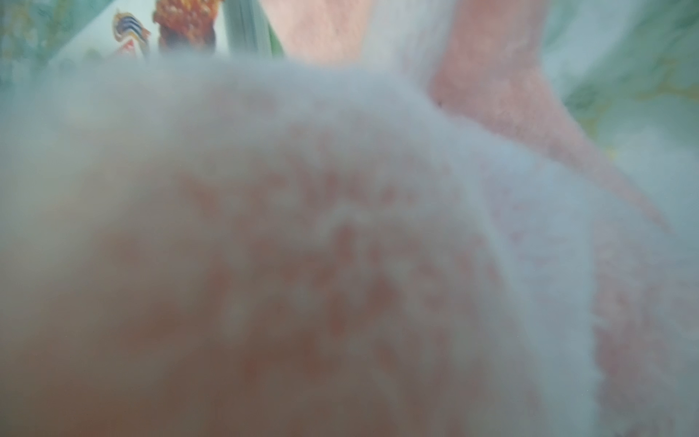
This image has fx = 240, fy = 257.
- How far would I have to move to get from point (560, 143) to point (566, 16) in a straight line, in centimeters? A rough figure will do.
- ~3 centimeters
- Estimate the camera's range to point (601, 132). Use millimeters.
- It's 71 millimeters away.
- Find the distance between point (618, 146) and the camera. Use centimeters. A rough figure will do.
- About 7 centimeters.
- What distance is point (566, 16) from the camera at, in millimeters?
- About 72 millimeters from the camera.
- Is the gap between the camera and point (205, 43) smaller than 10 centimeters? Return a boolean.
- false
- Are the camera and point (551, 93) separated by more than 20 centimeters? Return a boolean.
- false
